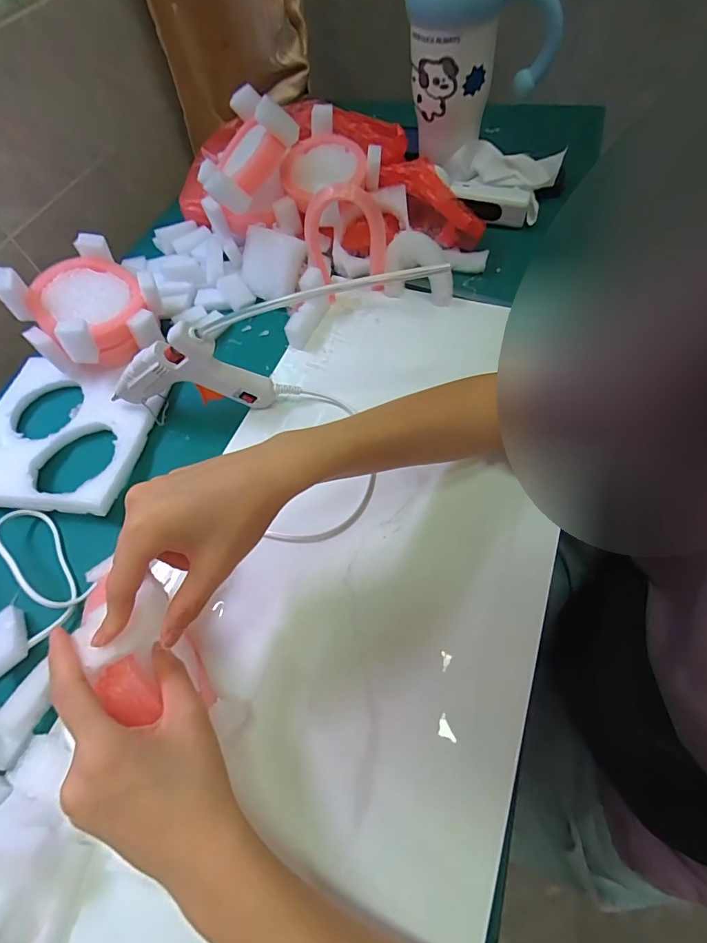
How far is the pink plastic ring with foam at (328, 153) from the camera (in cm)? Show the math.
Edges: (332, 105), (304, 215)
Real span ≈ 13.0 cm
Span in the image = √((332 − 304)² + (215 − 105)²) = 114 px
Focal length ≈ 450 px
Depth = focal length × real span ÷ span in the image = 450 × 13.0 ÷ 114 = 51.3 cm
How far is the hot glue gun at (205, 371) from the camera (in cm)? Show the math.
Edges: (115, 389), (277, 395)
Real span ≈ 14.6 cm
Span in the image = √((277 − 115)² + (395 − 389)²) = 162 px
Depth = focal length × real span ÷ span in the image = 450 × 14.6 ÷ 162 = 40.6 cm
